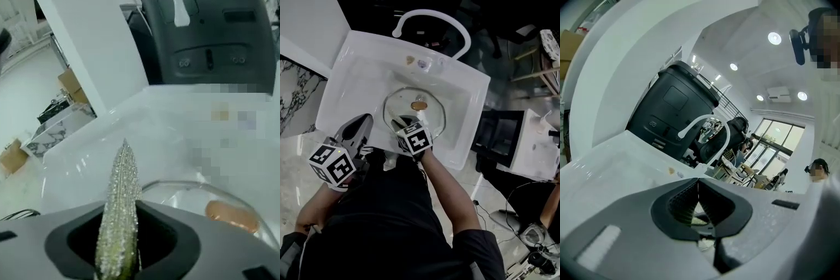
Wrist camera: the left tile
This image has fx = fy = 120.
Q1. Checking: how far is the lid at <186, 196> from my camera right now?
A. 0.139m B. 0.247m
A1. B.

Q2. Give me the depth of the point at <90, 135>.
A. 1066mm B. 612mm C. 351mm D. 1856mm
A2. C.

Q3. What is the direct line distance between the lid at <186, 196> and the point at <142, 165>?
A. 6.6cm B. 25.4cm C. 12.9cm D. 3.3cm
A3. C.

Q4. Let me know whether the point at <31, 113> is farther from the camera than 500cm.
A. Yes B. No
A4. B.

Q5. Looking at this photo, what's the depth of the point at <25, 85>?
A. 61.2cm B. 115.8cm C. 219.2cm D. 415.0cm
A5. C.

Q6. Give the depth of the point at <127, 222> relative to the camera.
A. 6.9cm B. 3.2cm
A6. A.

